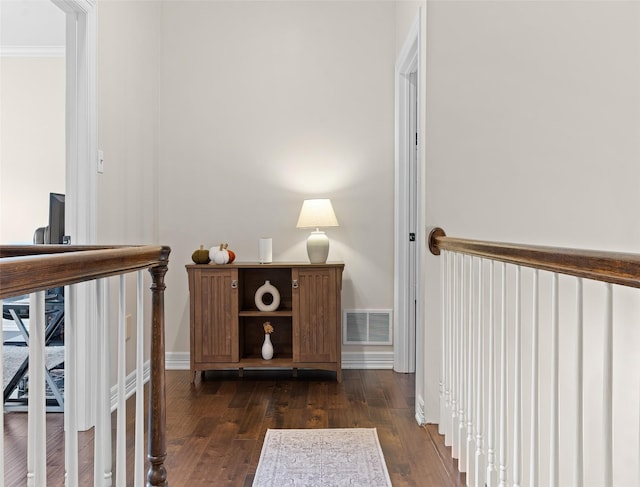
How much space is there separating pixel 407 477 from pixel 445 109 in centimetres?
174

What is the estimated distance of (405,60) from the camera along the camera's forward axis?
3531 mm

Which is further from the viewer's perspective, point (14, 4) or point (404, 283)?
point (404, 283)

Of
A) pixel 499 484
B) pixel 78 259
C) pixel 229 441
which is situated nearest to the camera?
pixel 78 259

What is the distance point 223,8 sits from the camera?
400cm

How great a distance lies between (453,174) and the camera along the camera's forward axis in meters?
2.70

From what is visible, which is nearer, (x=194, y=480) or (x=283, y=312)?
(x=194, y=480)

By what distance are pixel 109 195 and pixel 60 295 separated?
0.62 meters

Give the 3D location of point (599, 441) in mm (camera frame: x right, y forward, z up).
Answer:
(1227, 2346, -870)

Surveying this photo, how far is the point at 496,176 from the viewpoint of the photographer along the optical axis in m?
2.71

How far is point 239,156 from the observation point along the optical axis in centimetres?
401

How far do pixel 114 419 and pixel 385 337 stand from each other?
6.44 feet

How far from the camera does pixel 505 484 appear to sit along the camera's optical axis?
1.64 m

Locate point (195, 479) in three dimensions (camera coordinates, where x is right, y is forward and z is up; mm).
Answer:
(-504, 2164, -956)

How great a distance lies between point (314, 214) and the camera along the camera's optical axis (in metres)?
3.72

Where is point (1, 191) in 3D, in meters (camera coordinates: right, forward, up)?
(-2.39, 4.01, 0.39)

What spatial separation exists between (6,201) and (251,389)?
7.75 ft

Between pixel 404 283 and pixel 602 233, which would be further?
pixel 404 283

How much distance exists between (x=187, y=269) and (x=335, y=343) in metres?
1.12

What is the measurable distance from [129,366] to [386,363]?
1.81m

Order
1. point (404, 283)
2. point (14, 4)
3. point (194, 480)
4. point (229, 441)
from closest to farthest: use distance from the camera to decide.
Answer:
point (194, 480)
point (229, 441)
point (14, 4)
point (404, 283)

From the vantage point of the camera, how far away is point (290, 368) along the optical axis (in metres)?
3.88

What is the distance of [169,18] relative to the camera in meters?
4.00
